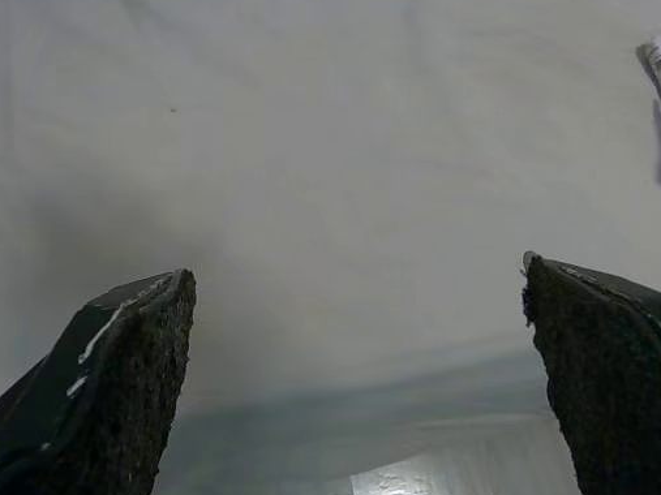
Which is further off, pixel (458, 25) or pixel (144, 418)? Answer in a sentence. Pixel (458, 25) is further away.
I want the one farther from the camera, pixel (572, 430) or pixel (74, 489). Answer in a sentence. Pixel (572, 430) is more distant.
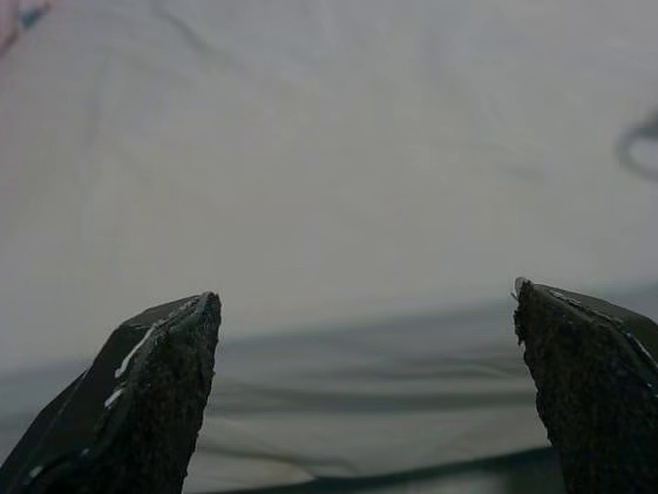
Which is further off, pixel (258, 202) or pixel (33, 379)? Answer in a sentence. Pixel (258, 202) is further away.
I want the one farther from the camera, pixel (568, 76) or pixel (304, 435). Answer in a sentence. Pixel (568, 76) is more distant.
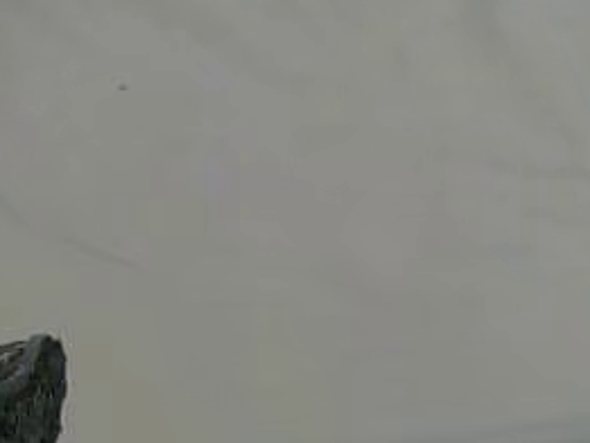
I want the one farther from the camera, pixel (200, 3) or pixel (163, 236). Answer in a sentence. Pixel (200, 3) is more distant.
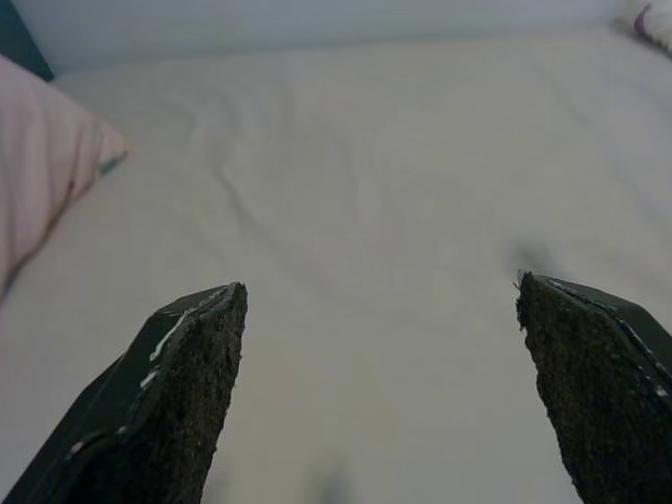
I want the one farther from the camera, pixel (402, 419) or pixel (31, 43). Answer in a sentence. Pixel (31, 43) is more distant.
